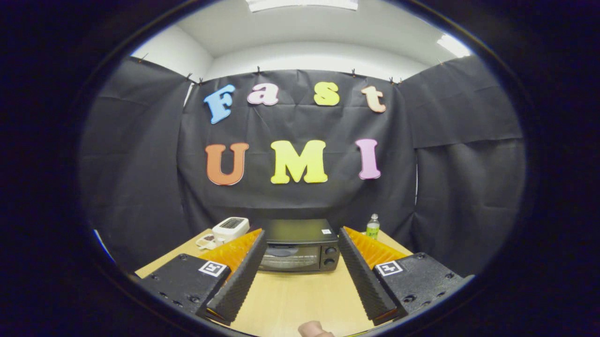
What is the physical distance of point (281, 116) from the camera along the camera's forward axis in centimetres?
99.1

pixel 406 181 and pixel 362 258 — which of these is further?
pixel 406 181

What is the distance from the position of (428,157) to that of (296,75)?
128.0 centimetres

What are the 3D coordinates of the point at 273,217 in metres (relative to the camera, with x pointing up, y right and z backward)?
(-0.296, -0.185, -0.879)

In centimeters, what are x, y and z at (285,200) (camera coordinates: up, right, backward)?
(-17.9, -10.9, -90.7)

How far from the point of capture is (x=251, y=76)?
3.347 ft

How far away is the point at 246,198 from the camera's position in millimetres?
889

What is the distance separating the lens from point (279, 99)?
1010mm

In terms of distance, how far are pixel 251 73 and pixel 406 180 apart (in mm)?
1633

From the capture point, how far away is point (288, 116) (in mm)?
996

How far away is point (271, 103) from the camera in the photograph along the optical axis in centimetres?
100.5

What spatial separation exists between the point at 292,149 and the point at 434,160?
1.00 m

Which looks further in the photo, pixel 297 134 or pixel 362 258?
pixel 297 134

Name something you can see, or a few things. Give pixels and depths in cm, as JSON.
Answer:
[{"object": "small white sticker", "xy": [326, 231], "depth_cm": 50.9}, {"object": "black toaster oven", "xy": [300, 245], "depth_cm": 42.8}]

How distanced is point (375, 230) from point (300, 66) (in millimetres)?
1545

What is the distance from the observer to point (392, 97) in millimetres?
1028

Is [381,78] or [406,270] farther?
[381,78]

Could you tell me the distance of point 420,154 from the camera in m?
0.91
